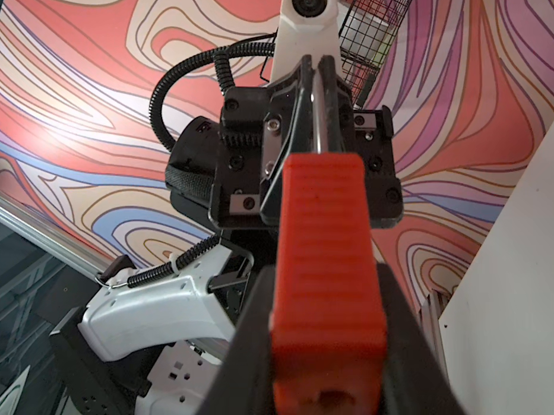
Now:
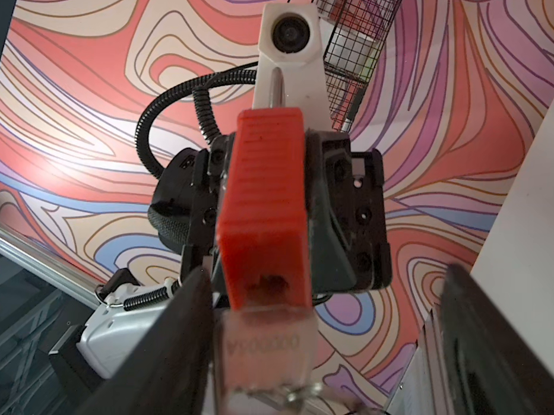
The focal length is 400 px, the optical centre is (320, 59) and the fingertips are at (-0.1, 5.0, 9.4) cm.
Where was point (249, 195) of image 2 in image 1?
[309, 283]
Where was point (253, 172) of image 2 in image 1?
[310, 248]
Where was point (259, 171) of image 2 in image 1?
[318, 247]
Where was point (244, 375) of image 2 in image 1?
out of view
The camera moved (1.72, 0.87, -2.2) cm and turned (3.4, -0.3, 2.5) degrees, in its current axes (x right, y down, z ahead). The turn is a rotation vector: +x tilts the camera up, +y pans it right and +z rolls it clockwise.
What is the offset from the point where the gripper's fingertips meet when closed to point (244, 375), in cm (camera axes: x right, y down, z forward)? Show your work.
Match in image 1: out of view, so can't triangulate
Depth by eye ≈ 8.7 cm
Right of the camera ≈ -1.6 cm
Down from the camera ≈ 6.5 cm
From the fingertips = (right, down, depth) − fingertips = (-1.6, 6.5, 8.7) − (-0.1, 5.0, 9.4) = (-1.5, 1.5, -0.7) cm
Between the fingers? yes
